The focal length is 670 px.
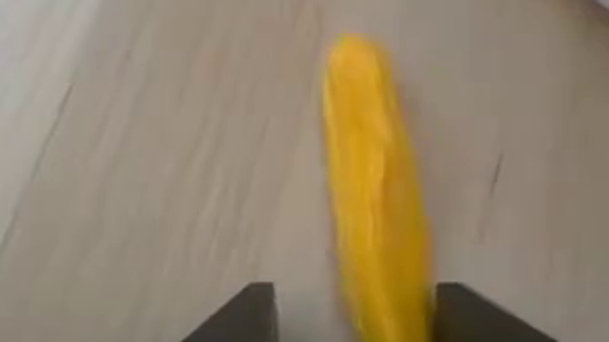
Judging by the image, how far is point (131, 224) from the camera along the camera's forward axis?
0.367ft

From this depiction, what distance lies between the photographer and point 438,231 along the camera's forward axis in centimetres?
10.6

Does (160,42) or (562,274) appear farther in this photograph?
(160,42)

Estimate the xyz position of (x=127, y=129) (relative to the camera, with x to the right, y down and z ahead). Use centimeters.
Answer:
(-3.1, -0.7, 11.9)

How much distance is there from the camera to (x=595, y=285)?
3.97 inches

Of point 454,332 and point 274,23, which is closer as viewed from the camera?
point 454,332

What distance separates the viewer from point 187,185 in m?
0.113

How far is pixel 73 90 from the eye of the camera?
124 millimetres

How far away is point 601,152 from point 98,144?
0.280ft

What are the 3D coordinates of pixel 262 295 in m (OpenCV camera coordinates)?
(-0.006, 0.019, 0.100)

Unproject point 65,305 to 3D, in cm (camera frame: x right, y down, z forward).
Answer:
(-3.9, 2.2, 10.7)

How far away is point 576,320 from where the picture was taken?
0.099 m

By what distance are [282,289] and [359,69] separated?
0.126 ft

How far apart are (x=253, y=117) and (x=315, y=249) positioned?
2.7 centimetres

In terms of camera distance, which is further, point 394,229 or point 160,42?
point 160,42

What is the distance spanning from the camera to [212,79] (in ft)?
0.397

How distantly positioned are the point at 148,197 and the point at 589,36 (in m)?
0.081

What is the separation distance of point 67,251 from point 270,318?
39 millimetres

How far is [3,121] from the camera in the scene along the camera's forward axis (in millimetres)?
122

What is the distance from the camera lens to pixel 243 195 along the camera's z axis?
0.363 ft

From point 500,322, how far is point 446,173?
0.028m
